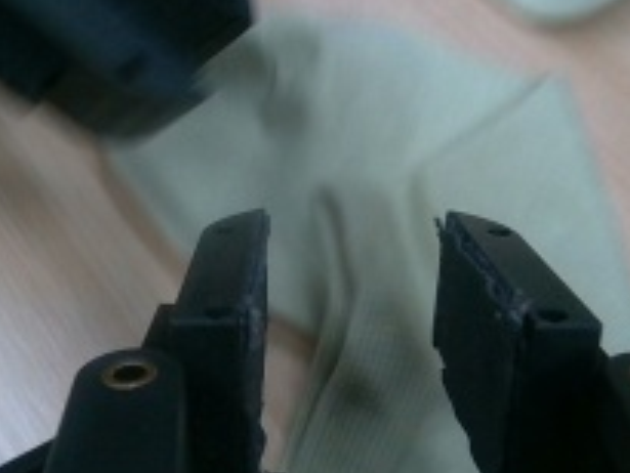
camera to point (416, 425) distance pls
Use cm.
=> About 12.6 cm.
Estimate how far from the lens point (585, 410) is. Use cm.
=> About 7.3 cm.
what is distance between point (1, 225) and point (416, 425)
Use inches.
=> About 3.7 in.
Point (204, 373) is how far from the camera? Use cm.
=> About 7.2 cm.
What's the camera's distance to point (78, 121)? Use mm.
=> About 105 mm.
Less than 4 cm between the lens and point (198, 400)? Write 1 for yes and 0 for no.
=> 0
